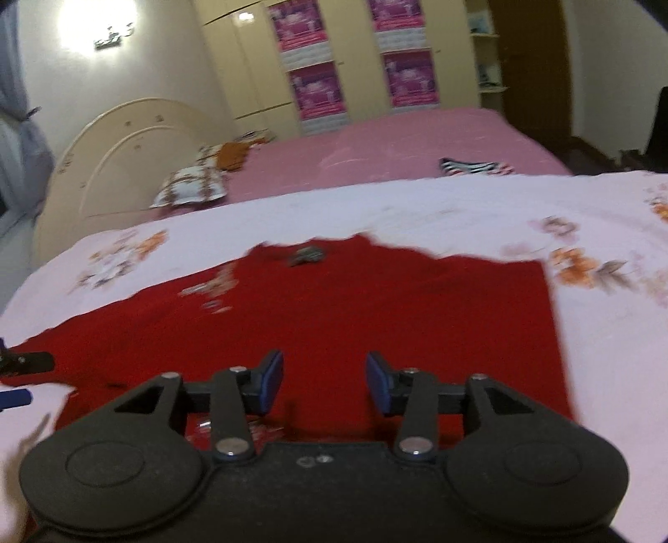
what is distance of the point at x=528, y=312 to the camera Answer: 18 centimetres.
the point at x=130, y=140 vs the point at x=456, y=368, which is further away Answer: The point at x=130, y=140.
How far back from the lens is the point at x=555, y=100? Answer: 192 centimetres.
